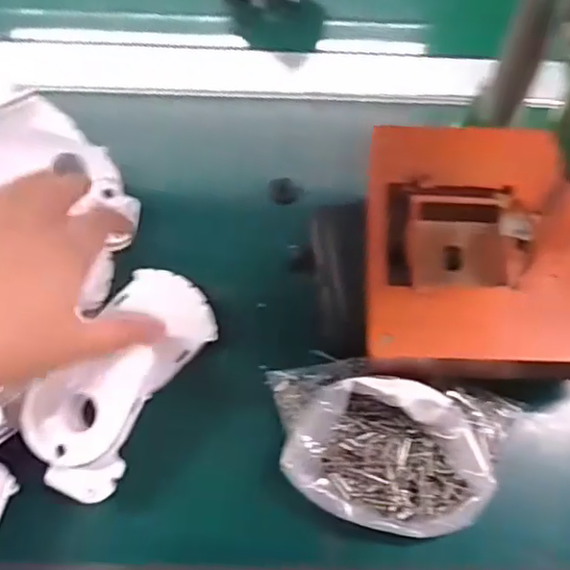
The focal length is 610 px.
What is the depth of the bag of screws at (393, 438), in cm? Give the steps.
Edges: (266, 376), (505, 439)
Actual size ≈ 15.0 cm
Apparent size = √((505 − 266)² + (439 − 376)²) = 247 px
Depth = focal length × actual size ÷ apparent size = 610 × 15.0 ÷ 247 = 37.0 cm
